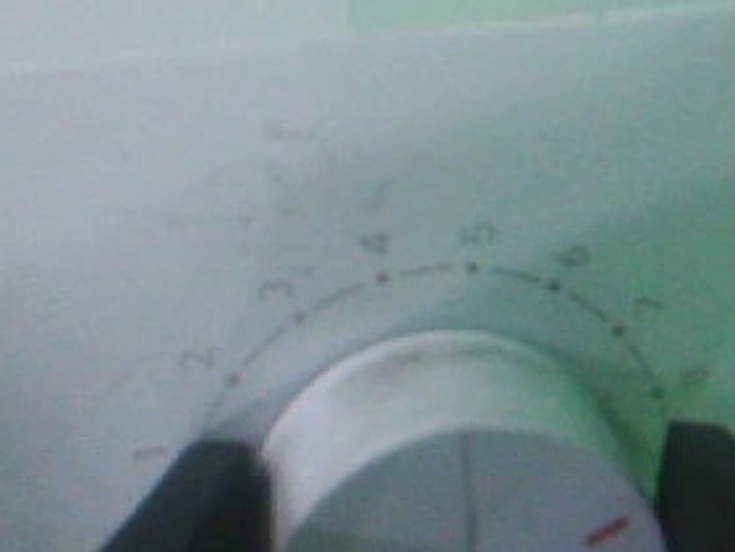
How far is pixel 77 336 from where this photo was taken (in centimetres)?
11.7

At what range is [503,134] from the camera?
0.115 meters

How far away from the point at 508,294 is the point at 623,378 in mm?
15

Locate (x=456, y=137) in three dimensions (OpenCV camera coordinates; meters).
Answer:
(0.008, -0.012, 0.115)

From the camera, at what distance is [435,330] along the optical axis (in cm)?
12.0

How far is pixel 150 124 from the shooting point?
11.0 cm

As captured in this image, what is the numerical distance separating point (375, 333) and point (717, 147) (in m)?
0.036

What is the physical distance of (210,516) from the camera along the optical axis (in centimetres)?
10.6

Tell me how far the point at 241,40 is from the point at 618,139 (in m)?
0.035

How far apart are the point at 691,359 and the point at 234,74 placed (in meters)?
0.052

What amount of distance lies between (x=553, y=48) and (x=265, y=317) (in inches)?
1.38

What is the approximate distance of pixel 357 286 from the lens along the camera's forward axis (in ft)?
0.386

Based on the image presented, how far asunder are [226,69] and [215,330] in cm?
2.4

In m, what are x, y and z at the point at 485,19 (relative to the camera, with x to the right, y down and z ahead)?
(0.010, -0.022, 0.113)

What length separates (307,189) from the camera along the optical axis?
114mm

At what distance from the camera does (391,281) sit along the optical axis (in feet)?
0.387

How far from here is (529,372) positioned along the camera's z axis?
11.6cm

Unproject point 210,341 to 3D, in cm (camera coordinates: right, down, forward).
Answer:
(-1.4, 0.6, 11.8)
